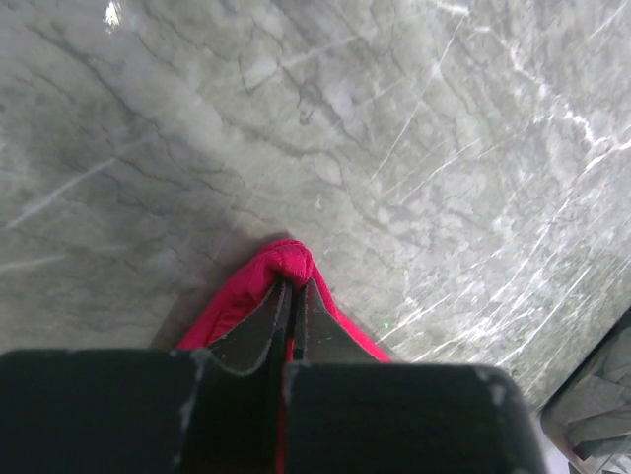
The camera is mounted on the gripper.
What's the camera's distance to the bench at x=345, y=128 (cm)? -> approx. 13.5cm
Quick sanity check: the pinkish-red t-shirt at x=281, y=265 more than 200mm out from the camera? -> no
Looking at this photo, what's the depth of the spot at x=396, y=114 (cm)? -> approx. 14.4cm
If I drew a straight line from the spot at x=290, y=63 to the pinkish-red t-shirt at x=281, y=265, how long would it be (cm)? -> approx. 6.4cm
